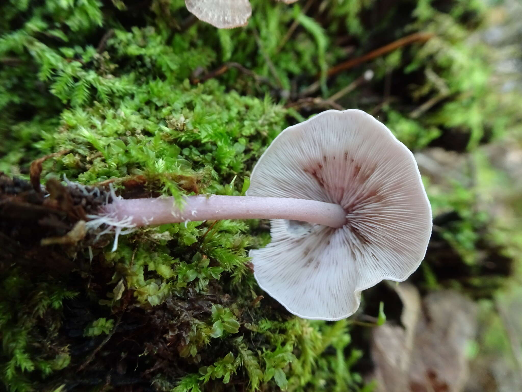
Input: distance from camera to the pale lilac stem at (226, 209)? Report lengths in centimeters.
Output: I'd say 6.8 centimeters.
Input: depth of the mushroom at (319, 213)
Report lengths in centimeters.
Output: 7.6 centimeters, roughly.
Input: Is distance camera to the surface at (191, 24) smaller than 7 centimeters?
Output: no
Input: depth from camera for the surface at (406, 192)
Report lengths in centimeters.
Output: Estimated at 6.6 centimeters.
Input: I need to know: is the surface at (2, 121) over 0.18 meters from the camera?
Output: no
